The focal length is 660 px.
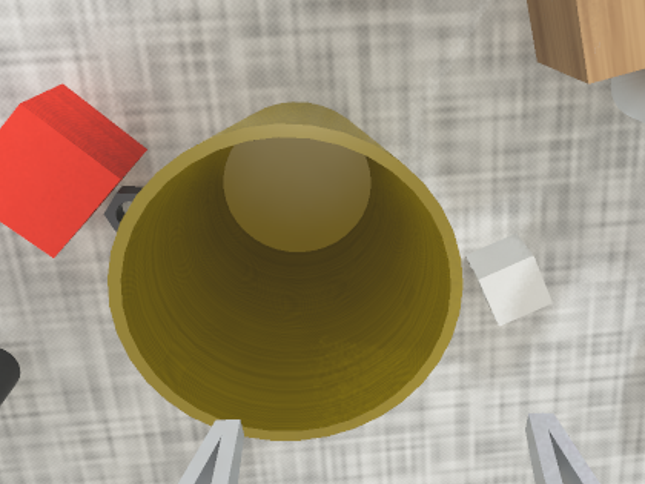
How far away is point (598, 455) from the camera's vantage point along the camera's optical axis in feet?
0.970

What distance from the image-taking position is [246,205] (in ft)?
0.797

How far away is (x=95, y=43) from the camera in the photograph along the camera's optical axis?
0.224m

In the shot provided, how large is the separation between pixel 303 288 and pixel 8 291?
0.375 feet

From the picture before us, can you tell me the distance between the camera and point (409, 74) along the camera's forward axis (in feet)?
0.751

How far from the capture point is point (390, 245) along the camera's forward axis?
0.695ft

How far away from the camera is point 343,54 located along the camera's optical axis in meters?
0.226

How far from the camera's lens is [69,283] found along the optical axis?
0.259m

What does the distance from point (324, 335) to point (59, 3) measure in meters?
0.138

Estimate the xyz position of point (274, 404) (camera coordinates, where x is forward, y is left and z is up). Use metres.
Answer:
(0.184, 0.013, -0.044)

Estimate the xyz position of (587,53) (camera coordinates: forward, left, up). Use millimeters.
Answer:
(180, -75, 54)

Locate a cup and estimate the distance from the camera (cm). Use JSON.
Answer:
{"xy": [286, 277], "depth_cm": 23.6}

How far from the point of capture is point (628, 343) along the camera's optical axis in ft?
0.896

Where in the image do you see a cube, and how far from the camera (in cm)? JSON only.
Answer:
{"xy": [509, 278], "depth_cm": 23.7}
